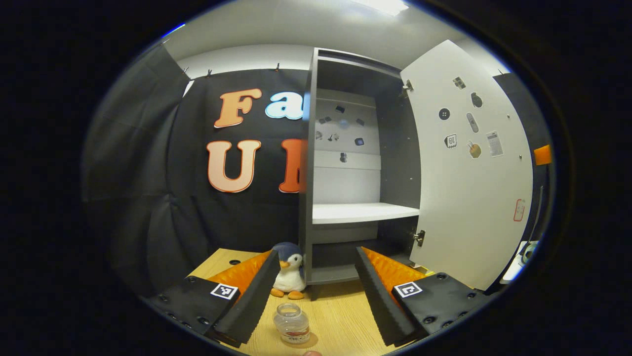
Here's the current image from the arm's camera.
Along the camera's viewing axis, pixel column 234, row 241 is 0.728 meters out.
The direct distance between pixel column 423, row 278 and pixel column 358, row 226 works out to 0.589 meters.
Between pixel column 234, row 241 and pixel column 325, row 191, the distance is 0.591 meters.
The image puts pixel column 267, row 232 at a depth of 0.739 meters.
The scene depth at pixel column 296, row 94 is 0.811 meters.
